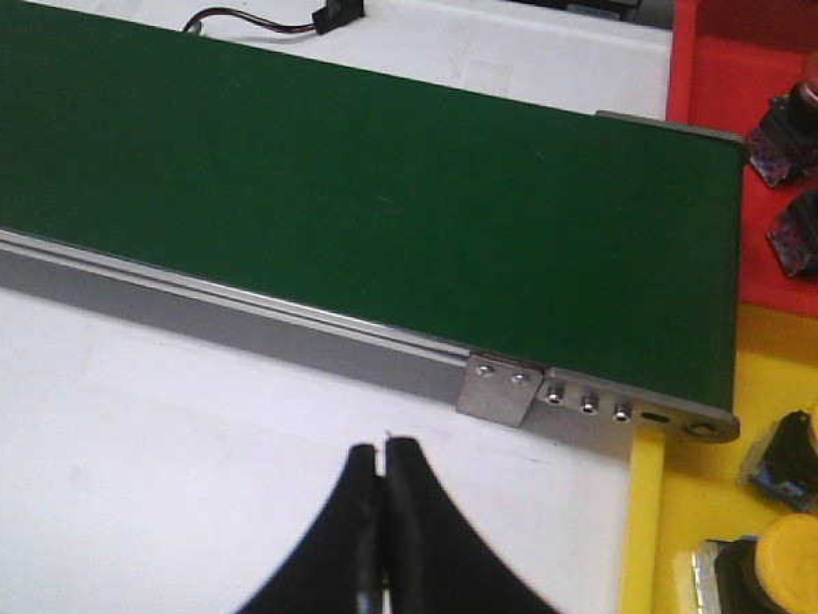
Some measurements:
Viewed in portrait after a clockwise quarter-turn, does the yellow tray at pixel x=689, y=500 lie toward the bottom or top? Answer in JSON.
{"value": "bottom"}

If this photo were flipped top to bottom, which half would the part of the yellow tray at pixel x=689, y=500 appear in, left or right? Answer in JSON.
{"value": "right"}

